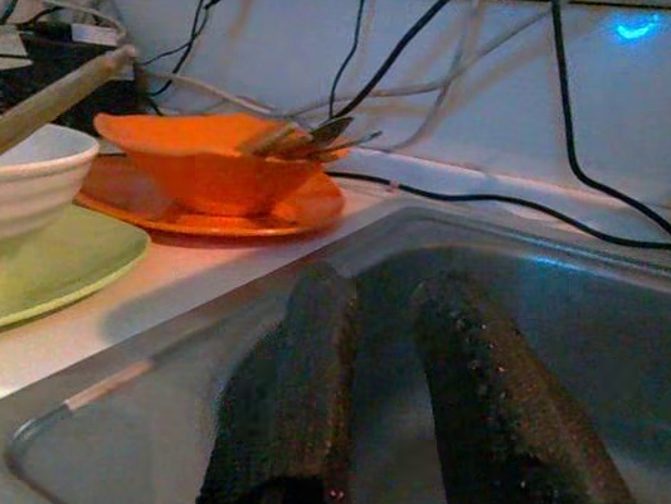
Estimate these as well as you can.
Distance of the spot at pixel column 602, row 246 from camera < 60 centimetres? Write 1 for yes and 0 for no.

1

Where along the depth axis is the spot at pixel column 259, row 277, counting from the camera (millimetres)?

307 millimetres

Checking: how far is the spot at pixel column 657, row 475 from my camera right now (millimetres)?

388 millimetres

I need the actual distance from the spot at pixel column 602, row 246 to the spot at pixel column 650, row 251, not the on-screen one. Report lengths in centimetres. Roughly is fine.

4 centimetres

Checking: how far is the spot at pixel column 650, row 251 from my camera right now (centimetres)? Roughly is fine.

43 centimetres

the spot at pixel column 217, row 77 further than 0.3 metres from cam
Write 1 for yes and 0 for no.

1

